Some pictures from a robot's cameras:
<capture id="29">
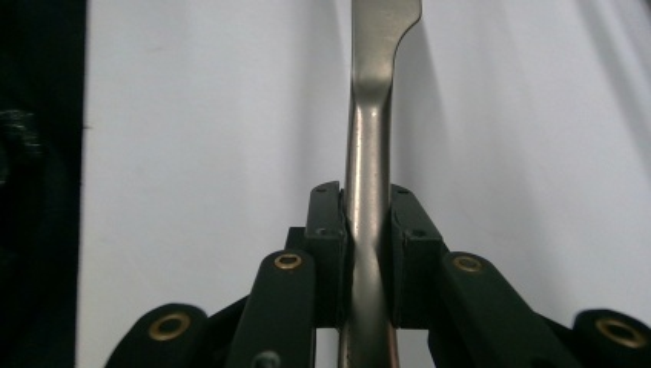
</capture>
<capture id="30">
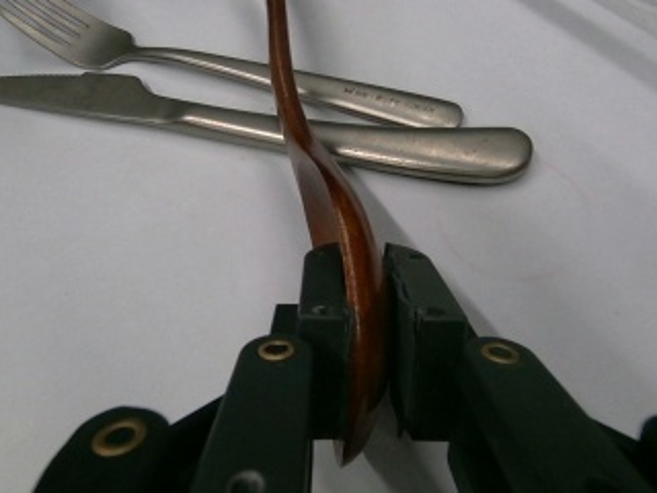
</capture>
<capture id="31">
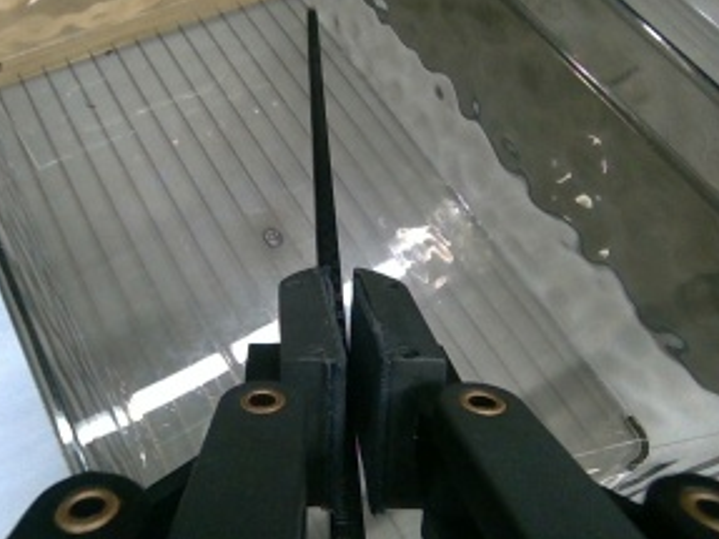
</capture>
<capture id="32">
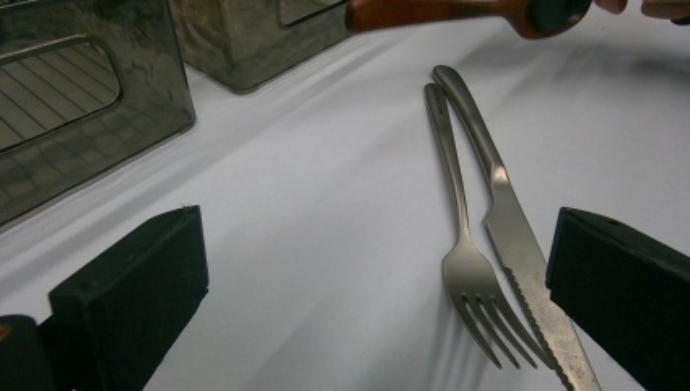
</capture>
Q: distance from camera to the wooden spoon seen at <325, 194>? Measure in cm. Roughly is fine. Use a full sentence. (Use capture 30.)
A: The camera sees the wooden spoon seen at <325, 194> at a depth of 10 cm.
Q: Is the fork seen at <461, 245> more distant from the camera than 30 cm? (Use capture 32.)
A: No
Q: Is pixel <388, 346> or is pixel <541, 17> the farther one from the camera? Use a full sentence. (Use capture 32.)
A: Measured from the camera, the farther of pixel <388, 346> and pixel <541, 17> is pixel <541, 17>.
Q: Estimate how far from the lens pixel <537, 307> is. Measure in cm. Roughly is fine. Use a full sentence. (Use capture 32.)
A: The camera sees pixel <537, 307> at a depth of 15 cm.
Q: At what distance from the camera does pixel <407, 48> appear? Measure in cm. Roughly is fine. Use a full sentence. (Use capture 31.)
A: From the lens, pixel <407, 48> is about 21 cm away.
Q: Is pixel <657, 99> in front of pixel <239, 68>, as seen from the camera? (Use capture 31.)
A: Yes
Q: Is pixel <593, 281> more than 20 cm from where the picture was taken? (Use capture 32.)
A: No
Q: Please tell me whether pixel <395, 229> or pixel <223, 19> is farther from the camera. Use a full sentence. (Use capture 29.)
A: Between pixel <395, 229> and pixel <223, 19>, the greater distance from the camera belongs to pixel <223, 19>.
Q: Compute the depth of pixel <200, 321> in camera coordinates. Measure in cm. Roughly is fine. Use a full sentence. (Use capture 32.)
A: The depth of pixel <200, 321> is 13 cm.
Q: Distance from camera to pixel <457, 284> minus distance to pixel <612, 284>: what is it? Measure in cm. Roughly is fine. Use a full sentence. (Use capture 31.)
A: From the camera, pixel <457, 284> is more distant than pixel <612, 284> by 3 cm.
